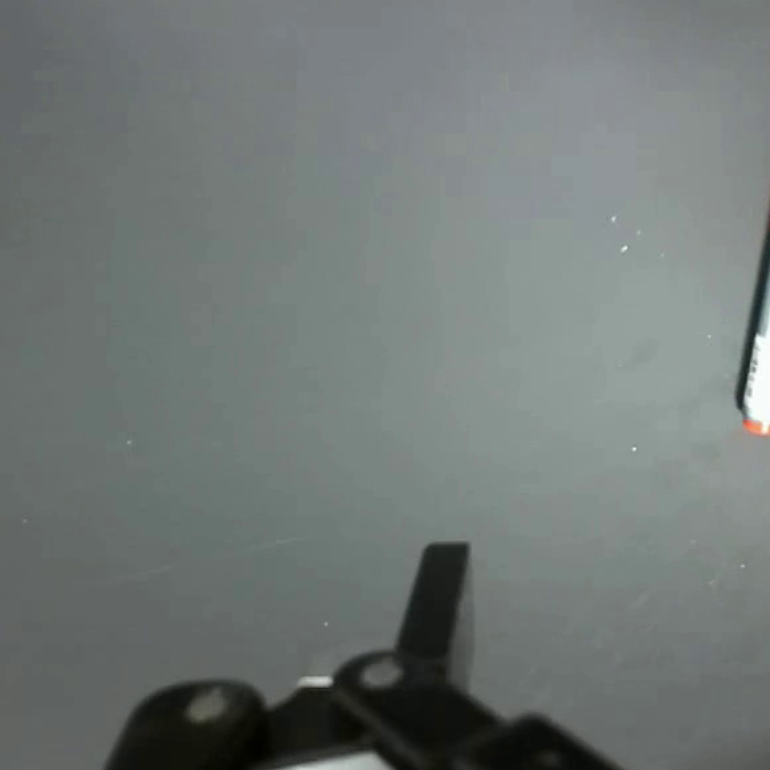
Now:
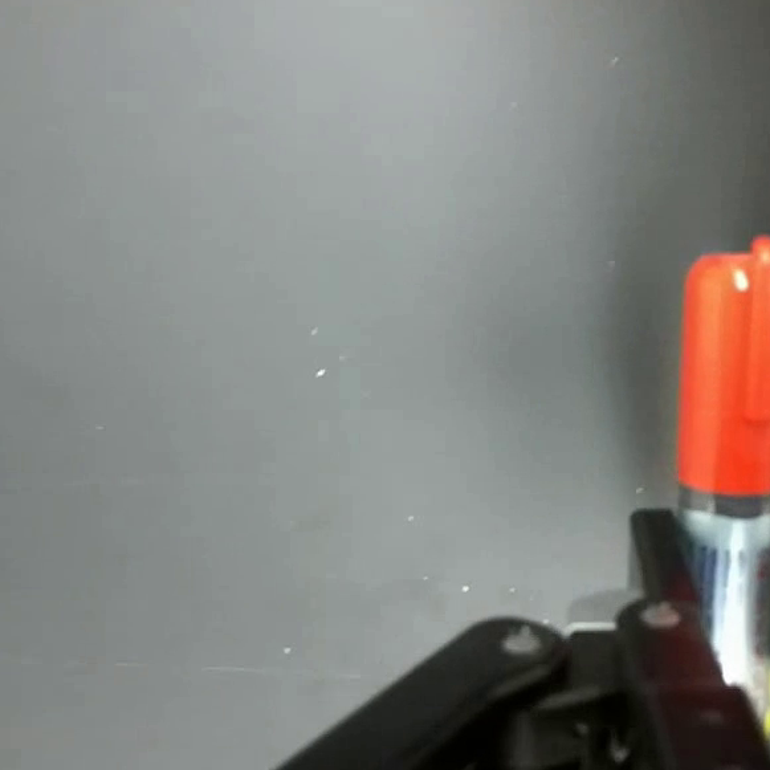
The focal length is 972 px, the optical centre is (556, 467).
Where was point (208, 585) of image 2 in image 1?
[568, 418]
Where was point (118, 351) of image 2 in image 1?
[471, 270]
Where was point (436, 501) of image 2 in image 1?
[727, 319]
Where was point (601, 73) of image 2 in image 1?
out of view
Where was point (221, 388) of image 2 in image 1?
[553, 278]
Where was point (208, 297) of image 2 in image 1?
[531, 213]
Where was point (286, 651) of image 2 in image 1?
[632, 449]
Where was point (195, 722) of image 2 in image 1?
[575, 511]
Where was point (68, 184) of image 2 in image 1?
[407, 154]
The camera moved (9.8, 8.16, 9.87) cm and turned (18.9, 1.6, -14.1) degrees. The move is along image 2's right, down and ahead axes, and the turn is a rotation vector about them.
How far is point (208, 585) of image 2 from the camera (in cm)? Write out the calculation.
Match in image 1: (568, 418)
Lens distortion: small
Without the rotation = (568, 418) rotated by (-18.9, -1.6, 14.1) degrees = (512, 744)
Shift in x = 512 - 208 = 304 px
Pixels from centre = 512 - 556 = -44 px
Depth = (focal length * move right - pixels from centre * move ahead) / shift = (972 * 9.8 - (-44) * 9.87) / 304 = (9525.6 - (-434.28)) / 304 = 9959.88 / 304 = 32.8 cm
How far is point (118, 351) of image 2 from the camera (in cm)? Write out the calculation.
Match in image 1: (471, 270)
Lens distortion: small
Without the rotation = (471, 270) rotated by (-18.9, -1.6, 14.1) degrees = (456, 573)
Shift in x = 456 - 118 = 338 px
Pixels from centre = 456 - 556 = -100 px
Depth = (focal length * move right - pixels from centre * move ahead) / shift = (972 * 9.8 - (-100) * 9.87) / 338 = (9525.6 - (-987)) / 338 = 10512.6 / 338 = 31.1 cm
